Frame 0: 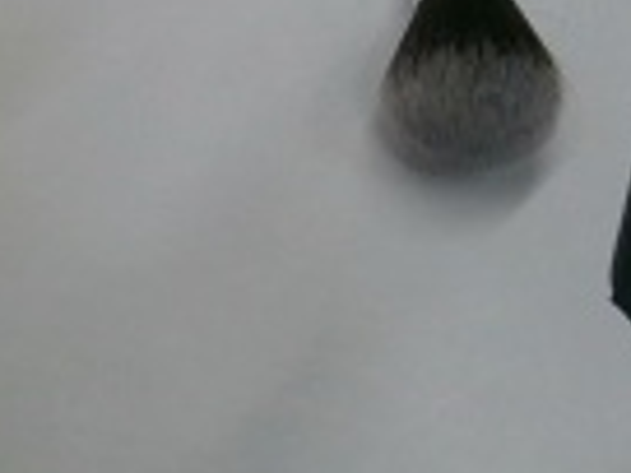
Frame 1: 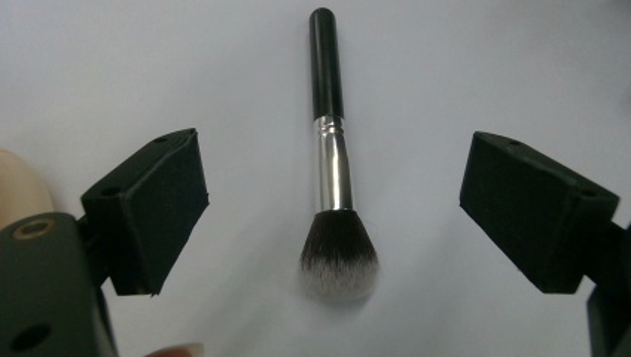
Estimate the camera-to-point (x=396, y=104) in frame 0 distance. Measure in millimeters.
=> It's roughly 209 mm from the lens.
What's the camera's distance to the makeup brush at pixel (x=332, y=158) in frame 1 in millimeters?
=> Looks like 160 mm.
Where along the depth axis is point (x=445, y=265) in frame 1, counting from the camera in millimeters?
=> About 160 mm.
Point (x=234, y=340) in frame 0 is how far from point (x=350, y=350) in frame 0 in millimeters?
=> Close to 23 mm.
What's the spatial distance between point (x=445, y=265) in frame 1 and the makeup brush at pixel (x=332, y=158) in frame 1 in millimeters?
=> roughly 78 mm
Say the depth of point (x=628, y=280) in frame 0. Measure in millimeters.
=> The camera is 104 mm from point (x=628, y=280) in frame 0.
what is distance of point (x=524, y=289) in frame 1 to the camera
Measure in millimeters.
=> The depth is 158 mm.
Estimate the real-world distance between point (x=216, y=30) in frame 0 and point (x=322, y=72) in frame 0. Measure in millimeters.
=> Straight line: 26 mm.
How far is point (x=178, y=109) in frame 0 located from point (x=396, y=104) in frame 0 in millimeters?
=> The distance is about 47 mm.
